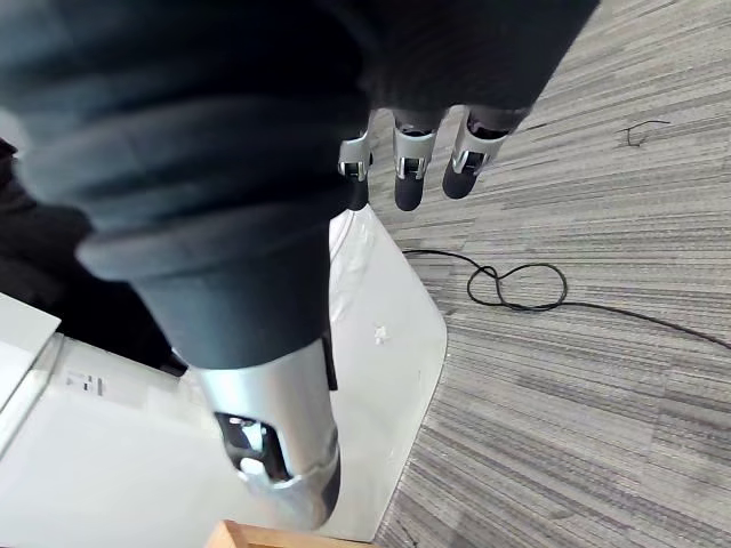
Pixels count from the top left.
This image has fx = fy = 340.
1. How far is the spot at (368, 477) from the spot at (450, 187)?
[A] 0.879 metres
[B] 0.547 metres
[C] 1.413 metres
[B]
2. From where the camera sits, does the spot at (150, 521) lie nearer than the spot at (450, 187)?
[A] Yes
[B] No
[B]
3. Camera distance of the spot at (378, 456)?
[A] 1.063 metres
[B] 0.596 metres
[B]
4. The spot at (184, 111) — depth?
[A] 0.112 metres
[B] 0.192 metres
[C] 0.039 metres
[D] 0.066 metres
[C]
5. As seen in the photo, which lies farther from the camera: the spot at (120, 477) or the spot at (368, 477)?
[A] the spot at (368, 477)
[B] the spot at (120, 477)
[A]
